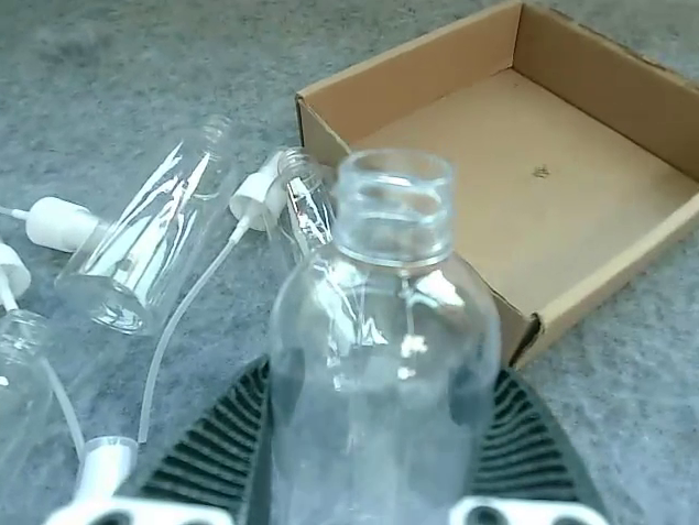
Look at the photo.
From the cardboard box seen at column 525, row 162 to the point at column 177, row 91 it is 0.211 m.
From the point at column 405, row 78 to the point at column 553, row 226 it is 0.109 m.
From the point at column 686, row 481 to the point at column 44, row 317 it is 0.254 m.
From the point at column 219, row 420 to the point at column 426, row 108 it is 0.234 m.
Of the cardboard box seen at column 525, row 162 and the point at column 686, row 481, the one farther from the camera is the cardboard box seen at column 525, row 162.
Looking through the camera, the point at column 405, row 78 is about 0.263 m away.
